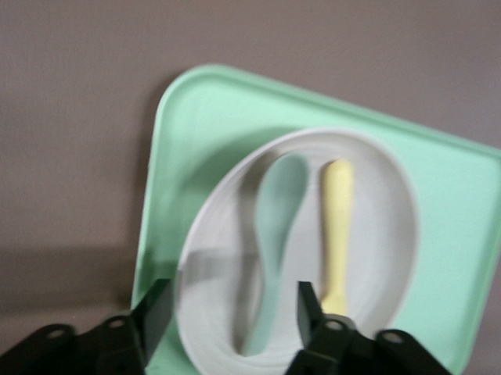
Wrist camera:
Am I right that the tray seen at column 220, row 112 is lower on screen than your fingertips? no
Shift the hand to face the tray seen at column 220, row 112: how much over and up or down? 0.9 cm left and 10.7 cm up
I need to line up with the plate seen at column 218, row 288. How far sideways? 1.2 cm left
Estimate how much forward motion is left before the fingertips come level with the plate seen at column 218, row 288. 2.7 cm
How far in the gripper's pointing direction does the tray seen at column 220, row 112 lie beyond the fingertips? 2.4 cm
